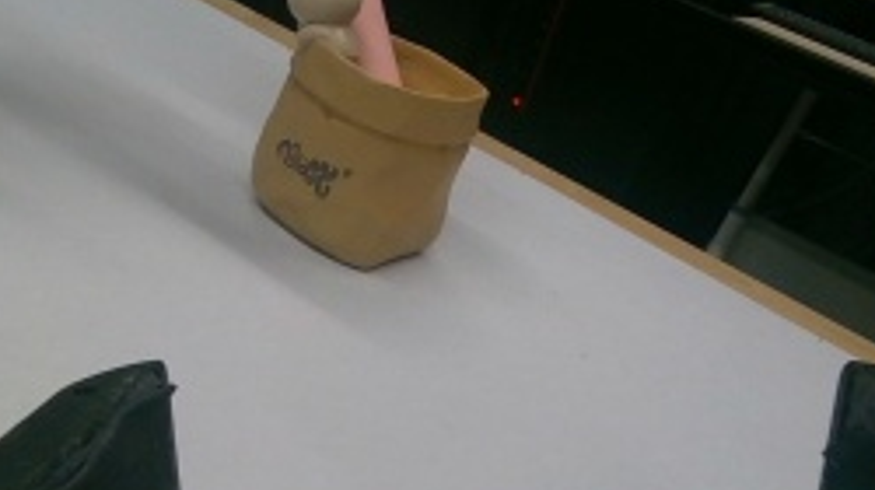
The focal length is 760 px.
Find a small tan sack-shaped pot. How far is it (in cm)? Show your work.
Location: (362, 145)
Opposite edges: (274, 111), (449, 182)
Size in the image = √((449 − 274)² + (182 − 111)²) = 189 px
Actual size ≈ 7.5 cm
Depth = focal length × actual size / size in the image = 760 × 7.5 / 189 = 30.2 cm
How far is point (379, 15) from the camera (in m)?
0.305
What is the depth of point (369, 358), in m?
0.266
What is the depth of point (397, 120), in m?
0.280
